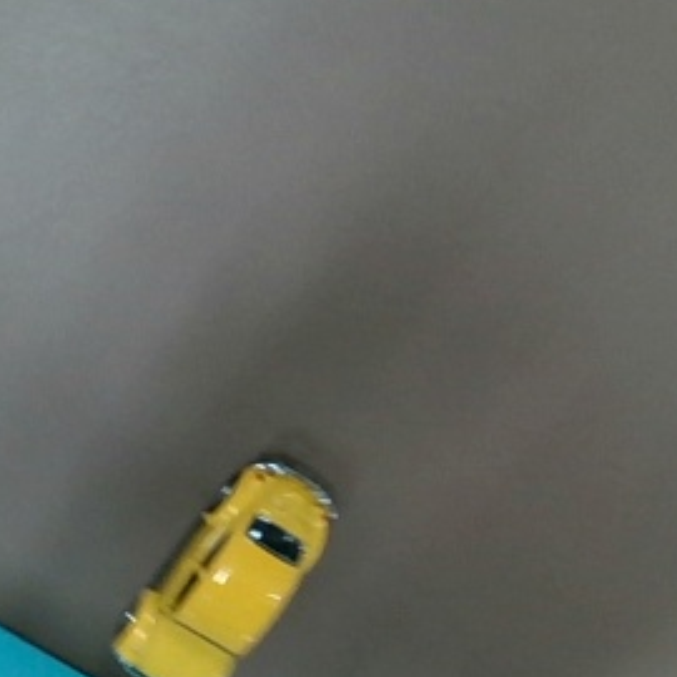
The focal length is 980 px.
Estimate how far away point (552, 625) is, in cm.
43.7
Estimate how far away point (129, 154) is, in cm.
35.8
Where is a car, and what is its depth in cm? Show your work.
Pixel: (226, 577)
Edge pixels: (184, 547), (276, 620)
Size in pixels = sqrt((276 - 184)^2 + (620 - 547)^2) = 117 px
Physical size ≈ 4.7 cm
Distance from the camera = focal length * physical size / size in pixels = 980 * 4.7 / 117 = 39.4 cm
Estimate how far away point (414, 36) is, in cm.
35.9
